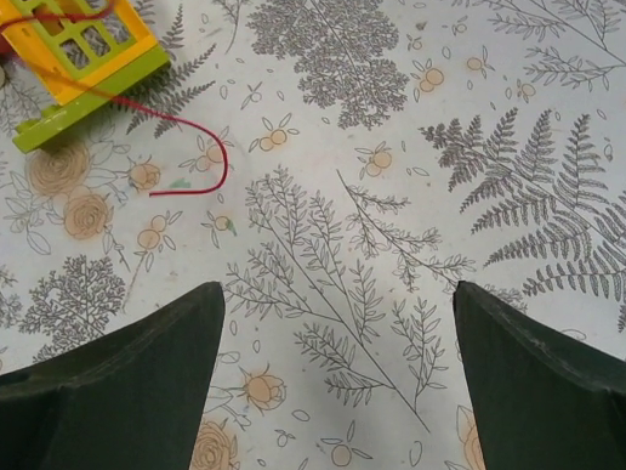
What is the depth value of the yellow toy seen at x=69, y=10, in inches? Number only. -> 11.6
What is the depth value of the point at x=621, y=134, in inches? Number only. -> 9.5
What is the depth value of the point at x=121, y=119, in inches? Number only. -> 11.7
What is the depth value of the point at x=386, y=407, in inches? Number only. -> 8.7
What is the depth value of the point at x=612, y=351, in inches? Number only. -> 8.3
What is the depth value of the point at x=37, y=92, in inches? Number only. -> 12.4
